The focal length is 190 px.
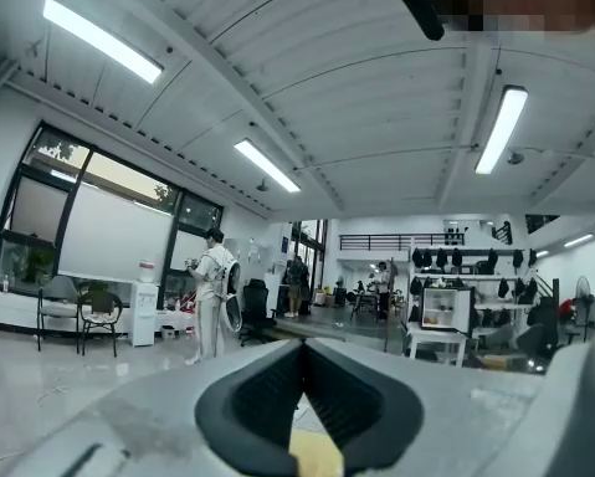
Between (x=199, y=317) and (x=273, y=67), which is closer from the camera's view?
(x=273, y=67)

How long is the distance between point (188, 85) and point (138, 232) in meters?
2.20

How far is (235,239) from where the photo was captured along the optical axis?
10.656 ft

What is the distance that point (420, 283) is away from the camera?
220.5 cm

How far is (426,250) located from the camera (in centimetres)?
231.3

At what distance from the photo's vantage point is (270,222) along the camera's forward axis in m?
4.64

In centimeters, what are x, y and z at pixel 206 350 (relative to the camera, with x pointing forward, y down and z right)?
(185.4, 131.4, -105.6)

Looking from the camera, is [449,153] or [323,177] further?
[323,177]

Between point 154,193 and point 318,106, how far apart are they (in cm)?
273.3

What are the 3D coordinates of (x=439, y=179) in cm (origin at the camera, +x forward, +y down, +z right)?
(234.9, -88.7, 211.2)

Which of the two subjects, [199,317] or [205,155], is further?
[205,155]

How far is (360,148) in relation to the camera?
6.870ft

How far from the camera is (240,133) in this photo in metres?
2.05

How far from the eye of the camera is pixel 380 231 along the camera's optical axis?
16.429ft

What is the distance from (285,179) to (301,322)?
8.612 ft

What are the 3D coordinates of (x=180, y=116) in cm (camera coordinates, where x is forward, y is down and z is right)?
(173.5, -143.0, -134.8)

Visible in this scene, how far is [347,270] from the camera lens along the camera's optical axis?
17.197ft

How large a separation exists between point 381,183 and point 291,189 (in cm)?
144.3

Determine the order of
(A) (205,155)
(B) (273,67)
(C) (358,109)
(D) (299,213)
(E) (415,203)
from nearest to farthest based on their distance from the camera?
(B) (273,67)
(C) (358,109)
(A) (205,155)
(E) (415,203)
(D) (299,213)

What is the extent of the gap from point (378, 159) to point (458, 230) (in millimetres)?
4922

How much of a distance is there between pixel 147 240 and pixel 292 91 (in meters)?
2.87

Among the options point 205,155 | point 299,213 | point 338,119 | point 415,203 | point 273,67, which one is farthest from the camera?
point 299,213

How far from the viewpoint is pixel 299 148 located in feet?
7.25
